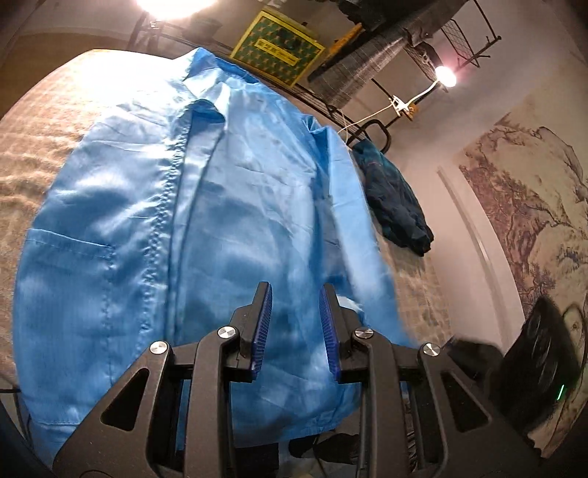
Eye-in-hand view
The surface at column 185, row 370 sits 6.5 cm from the camera.
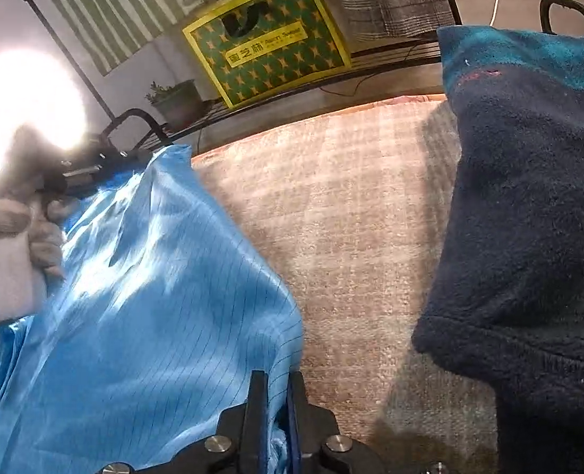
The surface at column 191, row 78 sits 89.1 cm from the camera.
